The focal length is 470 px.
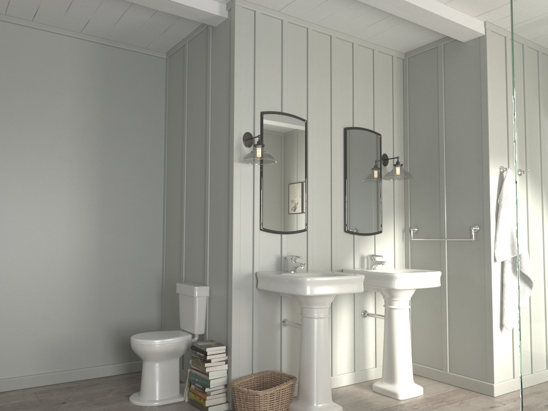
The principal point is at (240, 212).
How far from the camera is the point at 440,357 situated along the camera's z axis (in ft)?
12.5

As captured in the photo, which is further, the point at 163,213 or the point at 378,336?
the point at 163,213

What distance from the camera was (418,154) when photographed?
13.3 ft

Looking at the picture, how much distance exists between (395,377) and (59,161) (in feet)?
9.88

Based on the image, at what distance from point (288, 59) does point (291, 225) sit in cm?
123

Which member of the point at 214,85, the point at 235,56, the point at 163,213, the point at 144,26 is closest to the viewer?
the point at 235,56

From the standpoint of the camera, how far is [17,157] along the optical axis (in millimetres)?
3554

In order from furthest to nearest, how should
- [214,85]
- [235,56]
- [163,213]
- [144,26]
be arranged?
[163,213] → [144,26] → [214,85] → [235,56]

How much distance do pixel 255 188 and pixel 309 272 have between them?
71cm

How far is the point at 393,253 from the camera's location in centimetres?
402

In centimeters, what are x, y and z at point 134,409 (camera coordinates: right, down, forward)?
(-70, 129, 310)

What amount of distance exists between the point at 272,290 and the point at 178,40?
7.44 feet

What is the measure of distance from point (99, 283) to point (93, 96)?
154 centimetres

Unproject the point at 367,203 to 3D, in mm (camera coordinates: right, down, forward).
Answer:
(1037, -76, 3860)

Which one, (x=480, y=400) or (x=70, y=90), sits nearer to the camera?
(x=480, y=400)

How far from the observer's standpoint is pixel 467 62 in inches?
146

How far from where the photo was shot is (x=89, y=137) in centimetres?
385

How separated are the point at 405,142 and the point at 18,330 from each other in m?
3.50

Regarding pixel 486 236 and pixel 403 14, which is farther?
pixel 486 236

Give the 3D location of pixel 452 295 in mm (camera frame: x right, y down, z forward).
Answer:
(1668, 648, 3730)

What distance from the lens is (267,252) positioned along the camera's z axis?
10.9 ft

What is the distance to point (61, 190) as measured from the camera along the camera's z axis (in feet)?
12.2

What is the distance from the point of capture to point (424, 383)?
12.2ft
